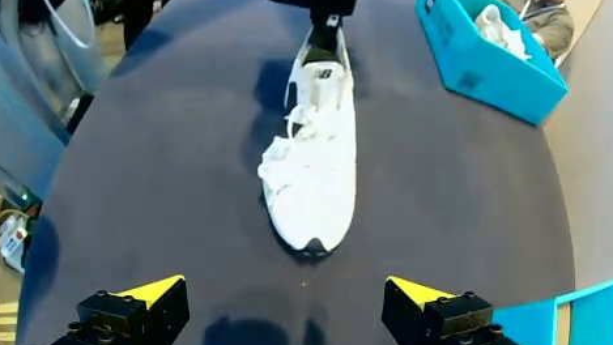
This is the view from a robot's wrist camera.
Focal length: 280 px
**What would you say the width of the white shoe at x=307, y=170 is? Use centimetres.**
9.2 cm.

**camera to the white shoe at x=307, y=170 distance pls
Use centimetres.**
28.2 cm.

